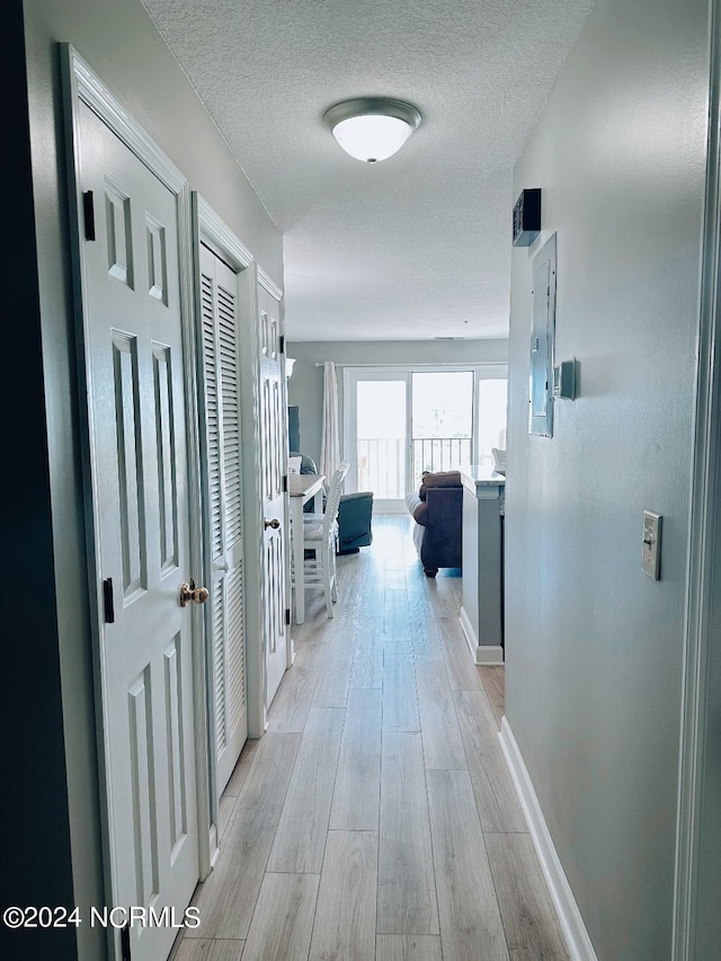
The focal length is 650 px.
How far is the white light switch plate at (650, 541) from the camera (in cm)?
118.1
